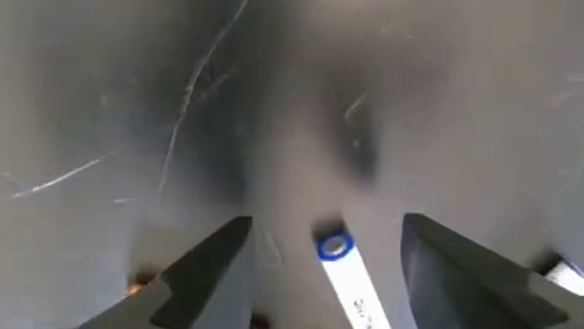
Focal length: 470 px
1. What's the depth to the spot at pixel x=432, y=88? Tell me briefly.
Roughly 11.3 cm.
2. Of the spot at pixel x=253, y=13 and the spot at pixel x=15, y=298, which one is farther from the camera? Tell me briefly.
Looks like the spot at pixel x=15, y=298.
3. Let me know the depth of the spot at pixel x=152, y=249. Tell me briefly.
Around 11.9 cm.
